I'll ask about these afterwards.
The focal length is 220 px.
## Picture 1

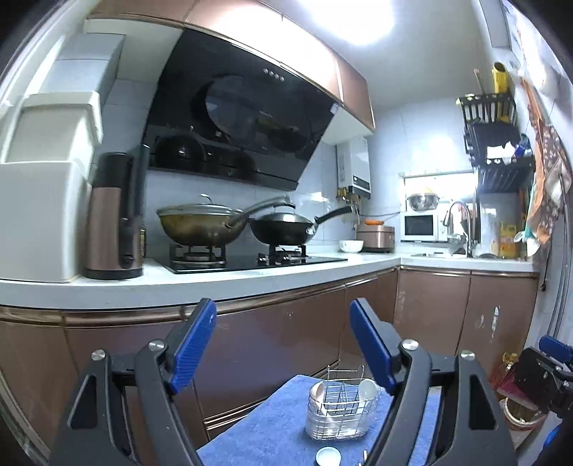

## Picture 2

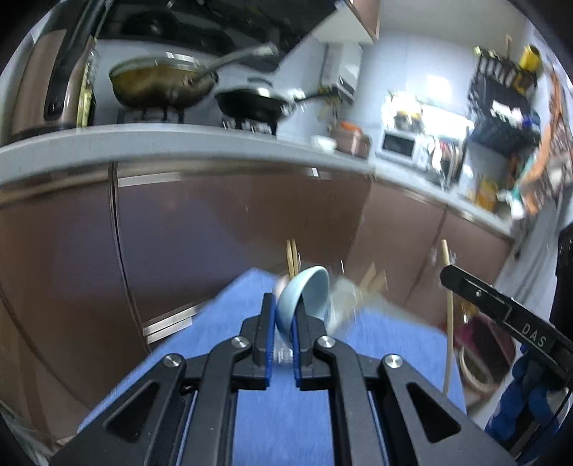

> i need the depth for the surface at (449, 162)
44.4 inches.
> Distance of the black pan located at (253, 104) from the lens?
25.4 inches.
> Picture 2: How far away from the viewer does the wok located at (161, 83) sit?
14.2 inches.
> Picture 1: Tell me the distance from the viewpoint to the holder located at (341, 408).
12.8 inches.
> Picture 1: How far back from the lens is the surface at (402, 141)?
63.5 inches.
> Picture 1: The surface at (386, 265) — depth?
39.4 inches.
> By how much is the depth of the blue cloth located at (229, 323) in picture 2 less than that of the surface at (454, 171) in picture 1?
35.2 inches.
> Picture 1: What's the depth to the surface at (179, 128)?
28.3 inches.
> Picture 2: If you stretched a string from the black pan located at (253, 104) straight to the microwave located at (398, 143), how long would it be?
49.4 inches.
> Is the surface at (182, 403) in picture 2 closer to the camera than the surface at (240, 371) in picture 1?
Yes.
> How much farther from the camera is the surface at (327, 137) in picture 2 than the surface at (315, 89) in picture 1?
28.3 inches.
